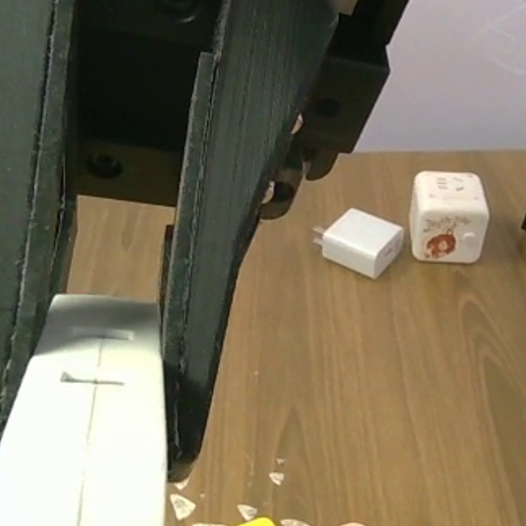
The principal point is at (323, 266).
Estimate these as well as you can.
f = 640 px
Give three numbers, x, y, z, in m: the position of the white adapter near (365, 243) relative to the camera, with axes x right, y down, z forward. (0.034, -0.018, 0.517)
